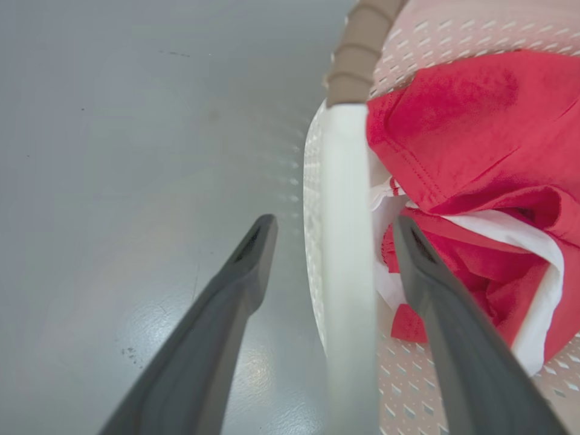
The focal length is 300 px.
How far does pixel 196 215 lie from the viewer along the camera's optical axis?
19.5 cm

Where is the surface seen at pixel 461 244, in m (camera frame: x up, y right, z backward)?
(-0.016, 0.098, -0.160)

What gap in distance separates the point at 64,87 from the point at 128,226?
9.3 centimetres

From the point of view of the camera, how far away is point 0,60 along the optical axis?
0.606 feet

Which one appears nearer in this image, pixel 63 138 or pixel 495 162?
pixel 495 162

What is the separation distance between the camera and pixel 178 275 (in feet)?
0.65

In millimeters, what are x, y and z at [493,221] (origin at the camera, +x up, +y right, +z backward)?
(-2, 103, -139)

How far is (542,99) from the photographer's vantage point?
131mm

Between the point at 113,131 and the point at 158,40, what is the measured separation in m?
0.06

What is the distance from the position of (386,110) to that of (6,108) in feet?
0.75

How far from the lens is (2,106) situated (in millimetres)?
189

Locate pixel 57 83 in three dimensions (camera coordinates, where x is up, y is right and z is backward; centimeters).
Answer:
(8.2, -14.1, -18.8)

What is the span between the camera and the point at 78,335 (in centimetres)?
20.3

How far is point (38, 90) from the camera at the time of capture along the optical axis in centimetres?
18.9

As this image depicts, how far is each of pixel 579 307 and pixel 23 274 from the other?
0.34 meters

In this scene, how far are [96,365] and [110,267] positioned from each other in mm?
64

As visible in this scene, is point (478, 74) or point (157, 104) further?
point (157, 104)

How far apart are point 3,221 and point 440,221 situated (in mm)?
264

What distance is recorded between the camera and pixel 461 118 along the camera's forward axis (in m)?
0.14

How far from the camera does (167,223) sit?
19.6cm

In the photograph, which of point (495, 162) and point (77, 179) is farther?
point (77, 179)
